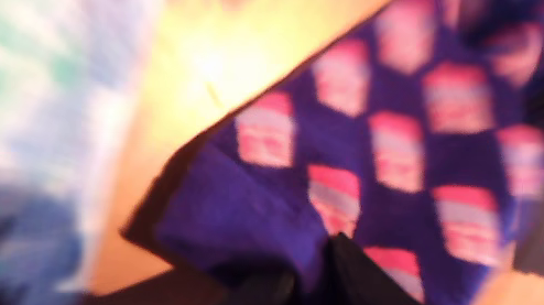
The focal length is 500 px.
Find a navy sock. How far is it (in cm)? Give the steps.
Position in the image: (402, 146)
Endpoints: (314, 59), (480, 282)
Size in the image = √((480 - 314)² + (282 - 59)²) = 278 px
True size ≈ 7.9 cm
Distance from the camera = focal length × true size / size in the image = 500 × 7.9 / 278 = 14.2 cm
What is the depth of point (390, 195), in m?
0.142
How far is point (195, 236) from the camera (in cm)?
12.1
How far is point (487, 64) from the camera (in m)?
0.158
